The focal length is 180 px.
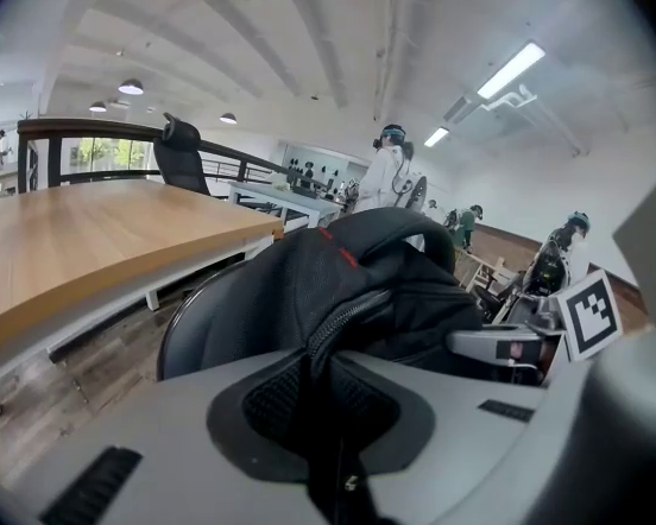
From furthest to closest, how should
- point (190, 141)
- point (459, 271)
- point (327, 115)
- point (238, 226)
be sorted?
point (327, 115) > point (459, 271) > point (190, 141) > point (238, 226)

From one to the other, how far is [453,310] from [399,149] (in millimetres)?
1439

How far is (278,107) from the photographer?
484.8 centimetres

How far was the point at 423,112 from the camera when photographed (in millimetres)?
3387

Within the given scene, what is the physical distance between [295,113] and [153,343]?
6888 mm

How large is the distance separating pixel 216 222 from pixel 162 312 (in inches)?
40.61

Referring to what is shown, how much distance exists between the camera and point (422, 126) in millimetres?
3994

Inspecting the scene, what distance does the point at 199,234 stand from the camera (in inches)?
10.09

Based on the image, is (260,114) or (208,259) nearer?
(208,259)

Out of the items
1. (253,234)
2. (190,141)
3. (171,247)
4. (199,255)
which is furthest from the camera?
(190,141)

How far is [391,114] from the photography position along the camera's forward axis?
4.169 m

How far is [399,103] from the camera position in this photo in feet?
11.491

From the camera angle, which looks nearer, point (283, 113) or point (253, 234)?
point (253, 234)

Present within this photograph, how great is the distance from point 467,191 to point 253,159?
5315 mm

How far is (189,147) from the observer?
2.527 ft

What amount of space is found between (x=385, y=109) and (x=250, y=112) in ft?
15.138

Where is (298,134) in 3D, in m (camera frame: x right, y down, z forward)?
(-0.905, -4.309, 5.265)

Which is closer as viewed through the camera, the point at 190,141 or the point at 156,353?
the point at 156,353

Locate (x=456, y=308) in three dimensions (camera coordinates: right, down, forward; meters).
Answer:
(0.147, 0.051, 0.181)

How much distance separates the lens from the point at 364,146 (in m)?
5.136

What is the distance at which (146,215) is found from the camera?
0.816ft

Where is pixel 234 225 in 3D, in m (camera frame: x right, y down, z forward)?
(-0.198, -0.081, 0.351)

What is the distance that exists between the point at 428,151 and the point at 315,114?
3.709 m
